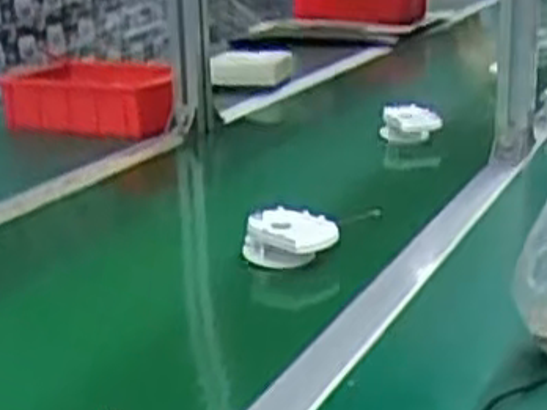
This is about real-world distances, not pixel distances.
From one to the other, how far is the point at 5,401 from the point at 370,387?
28.27 inches

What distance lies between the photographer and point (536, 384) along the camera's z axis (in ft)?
2.279

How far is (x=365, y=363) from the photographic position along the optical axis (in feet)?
2.382

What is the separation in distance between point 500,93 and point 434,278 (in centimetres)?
106.5

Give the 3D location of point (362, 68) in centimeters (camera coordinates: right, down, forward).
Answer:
(23.7, -36.5, 276.1)

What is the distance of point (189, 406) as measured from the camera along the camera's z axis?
1411mm

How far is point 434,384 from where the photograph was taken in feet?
2.311

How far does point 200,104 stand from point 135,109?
0.166m

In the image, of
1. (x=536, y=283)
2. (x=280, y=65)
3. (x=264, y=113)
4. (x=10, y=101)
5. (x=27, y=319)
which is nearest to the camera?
(x=536, y=283)

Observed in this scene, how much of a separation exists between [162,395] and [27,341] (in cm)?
22.7

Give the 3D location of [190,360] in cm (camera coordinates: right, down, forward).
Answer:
(-10.8, 20.4, 136.6)

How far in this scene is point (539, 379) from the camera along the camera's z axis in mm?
702

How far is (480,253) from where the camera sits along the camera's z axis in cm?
87.1

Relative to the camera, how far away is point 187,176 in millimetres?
1559

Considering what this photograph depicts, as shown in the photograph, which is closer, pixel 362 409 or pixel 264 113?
pixel 362 409

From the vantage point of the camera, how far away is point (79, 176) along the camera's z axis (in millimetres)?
1306

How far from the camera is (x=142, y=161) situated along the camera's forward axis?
1432 mm

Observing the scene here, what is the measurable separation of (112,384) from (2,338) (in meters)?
0.184

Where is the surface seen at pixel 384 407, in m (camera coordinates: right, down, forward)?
(0.072, 0.132, 0.667)

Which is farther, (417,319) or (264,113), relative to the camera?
(264,113)

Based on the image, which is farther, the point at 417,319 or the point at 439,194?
the point at 439,194

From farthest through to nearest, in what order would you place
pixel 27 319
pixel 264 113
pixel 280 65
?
pixel 280 65
pixel 264 113
pixel 27 319

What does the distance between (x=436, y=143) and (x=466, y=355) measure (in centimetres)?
76.5
